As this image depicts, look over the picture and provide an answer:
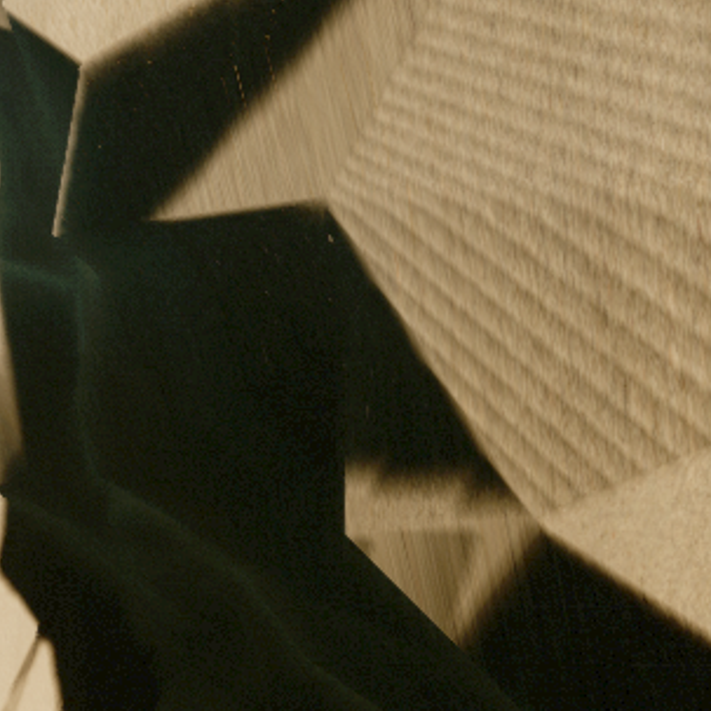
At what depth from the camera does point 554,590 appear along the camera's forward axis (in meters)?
1.40

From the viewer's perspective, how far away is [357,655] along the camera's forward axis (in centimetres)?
323

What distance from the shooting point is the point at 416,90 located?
1.46m

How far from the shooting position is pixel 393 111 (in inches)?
59.4

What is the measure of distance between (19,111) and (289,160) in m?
1.98

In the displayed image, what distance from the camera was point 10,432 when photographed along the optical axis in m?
6.18

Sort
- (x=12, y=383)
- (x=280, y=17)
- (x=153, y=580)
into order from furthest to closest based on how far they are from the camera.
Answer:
(x=153, y=580), (x=12, y=383), (x=280, y=17)

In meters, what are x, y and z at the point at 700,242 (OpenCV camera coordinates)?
(0.47, -0.15, 1.09)

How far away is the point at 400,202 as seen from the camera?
1.52 metres

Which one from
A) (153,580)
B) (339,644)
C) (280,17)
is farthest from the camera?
(153,580)

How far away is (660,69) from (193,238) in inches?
53.7

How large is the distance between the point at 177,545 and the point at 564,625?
4192 mm

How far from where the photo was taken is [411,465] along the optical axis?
5.59 feet

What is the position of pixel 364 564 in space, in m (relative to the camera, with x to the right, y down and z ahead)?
(0.02, 0.68, 2.42)

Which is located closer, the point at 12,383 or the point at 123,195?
the point at 123,195

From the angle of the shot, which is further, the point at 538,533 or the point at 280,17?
the point at 280,17

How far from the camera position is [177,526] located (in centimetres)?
461

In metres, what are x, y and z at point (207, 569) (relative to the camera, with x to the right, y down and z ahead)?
(-1.15, 1.64, 5.63)

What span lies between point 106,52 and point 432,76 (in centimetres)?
92

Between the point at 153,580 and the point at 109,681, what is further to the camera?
the point at 109,681

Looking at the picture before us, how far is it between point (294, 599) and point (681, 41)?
2.58 metres

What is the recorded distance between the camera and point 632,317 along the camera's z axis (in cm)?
118

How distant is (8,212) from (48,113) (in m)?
1.60
